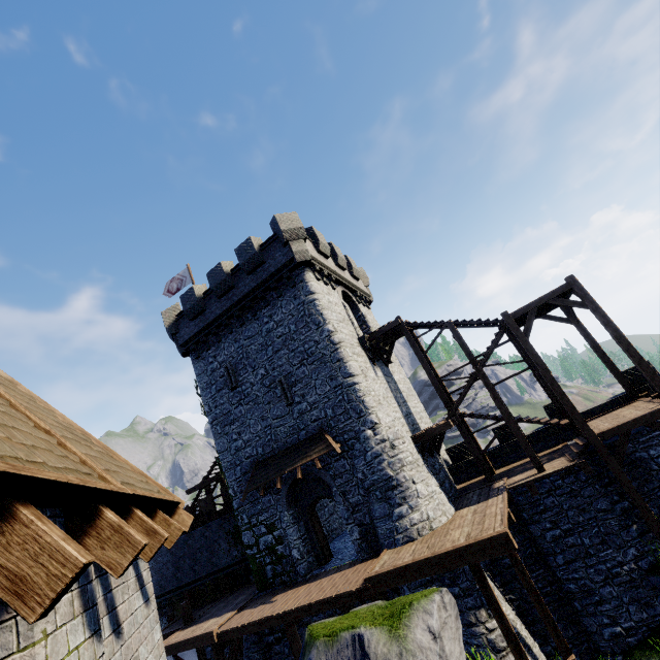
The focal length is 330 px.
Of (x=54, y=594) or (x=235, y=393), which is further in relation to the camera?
(x=235, y=393)

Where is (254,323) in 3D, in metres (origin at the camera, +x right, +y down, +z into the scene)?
(-4.42, -0.39, 19.23)

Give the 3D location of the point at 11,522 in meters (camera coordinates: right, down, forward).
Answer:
(-1.69, 1.02, 1.75)

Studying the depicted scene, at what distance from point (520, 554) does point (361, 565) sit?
21.4ft

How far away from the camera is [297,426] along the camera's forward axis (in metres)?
16.9

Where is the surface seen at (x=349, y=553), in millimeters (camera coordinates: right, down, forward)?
(921, 10783, 15938)

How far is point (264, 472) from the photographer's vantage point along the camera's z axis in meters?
16.9

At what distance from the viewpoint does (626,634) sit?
11422 millimetres

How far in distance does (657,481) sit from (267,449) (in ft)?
55.2

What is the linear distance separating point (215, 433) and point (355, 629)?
16.5m

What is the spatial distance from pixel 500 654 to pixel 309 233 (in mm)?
20338

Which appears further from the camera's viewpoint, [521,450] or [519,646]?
[521,450]

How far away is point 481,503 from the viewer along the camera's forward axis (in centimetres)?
1357

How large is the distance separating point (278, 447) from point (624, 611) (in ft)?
48.0

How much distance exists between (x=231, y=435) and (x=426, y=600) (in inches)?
632

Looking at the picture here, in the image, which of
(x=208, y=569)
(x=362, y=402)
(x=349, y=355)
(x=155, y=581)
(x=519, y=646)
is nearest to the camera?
(x=519, y=646)

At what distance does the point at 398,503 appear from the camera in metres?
13.8

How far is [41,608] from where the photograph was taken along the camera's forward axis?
5.33 ft

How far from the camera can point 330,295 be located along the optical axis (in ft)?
63.3

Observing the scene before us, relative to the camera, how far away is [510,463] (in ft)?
60.1

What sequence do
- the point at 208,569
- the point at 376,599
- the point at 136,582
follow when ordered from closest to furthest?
the point at 136,582 < the point at 376,599 < the point at 208,569

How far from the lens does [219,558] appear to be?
20.1 metres

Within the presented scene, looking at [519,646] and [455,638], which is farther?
[519,646]
